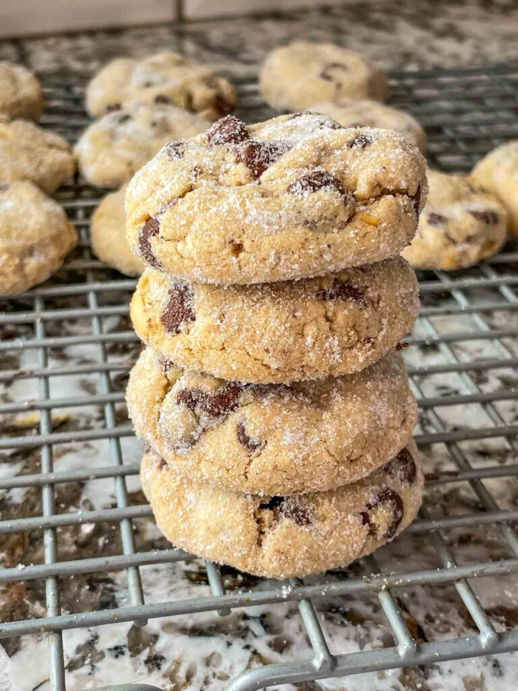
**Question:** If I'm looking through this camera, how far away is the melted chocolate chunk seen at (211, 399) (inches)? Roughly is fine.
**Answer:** About 10 inches

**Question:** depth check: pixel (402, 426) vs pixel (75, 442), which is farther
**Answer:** Pixel (75, 442)

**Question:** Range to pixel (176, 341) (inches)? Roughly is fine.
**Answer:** About 10 inches

